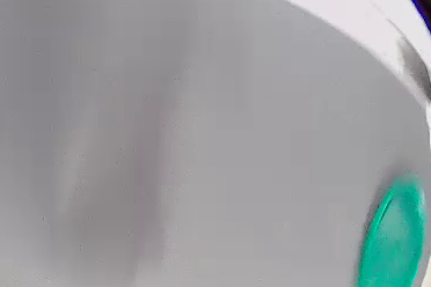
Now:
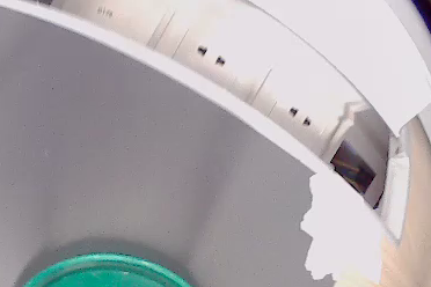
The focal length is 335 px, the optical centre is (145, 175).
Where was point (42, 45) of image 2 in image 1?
[308, 29]
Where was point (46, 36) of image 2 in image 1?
[305, 21]
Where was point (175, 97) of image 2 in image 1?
[382, 72]
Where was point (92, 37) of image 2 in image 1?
[332, 25]
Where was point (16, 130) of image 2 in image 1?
[333, 106]
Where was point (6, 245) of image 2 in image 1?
[351, 205]
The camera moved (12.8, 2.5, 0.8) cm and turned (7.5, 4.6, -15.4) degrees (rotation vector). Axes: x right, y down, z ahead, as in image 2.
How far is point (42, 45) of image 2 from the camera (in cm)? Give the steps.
In image 1: (308, 29)
Lens distortion: too large to triangulate
Estimated depth: about 12.6 cm
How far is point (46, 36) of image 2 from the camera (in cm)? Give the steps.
In image 1: (305, 21)
Lens distortion: too large to triangulate
Estimated depth: about 12.7 cm
